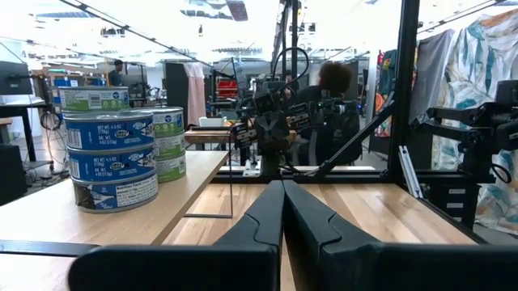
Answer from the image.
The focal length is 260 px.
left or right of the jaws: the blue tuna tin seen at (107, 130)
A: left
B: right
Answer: A: left
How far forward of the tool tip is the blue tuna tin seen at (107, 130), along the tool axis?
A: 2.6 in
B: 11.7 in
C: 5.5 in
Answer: C: 5.5 in
